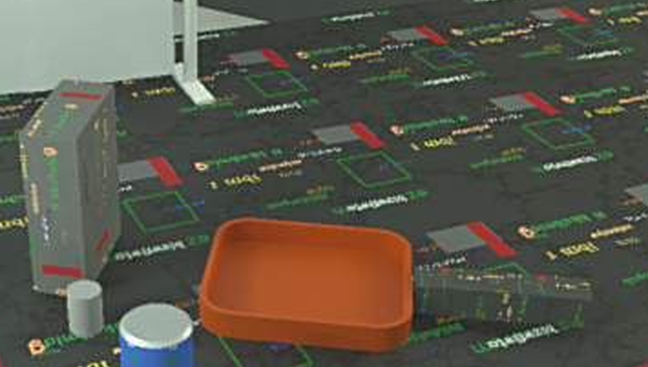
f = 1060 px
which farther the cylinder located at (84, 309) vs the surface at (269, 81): surface at (269, 81)
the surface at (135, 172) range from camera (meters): 1.6
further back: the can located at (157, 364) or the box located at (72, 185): box
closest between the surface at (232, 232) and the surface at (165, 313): surface at (165, 313)
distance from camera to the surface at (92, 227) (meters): 1.3
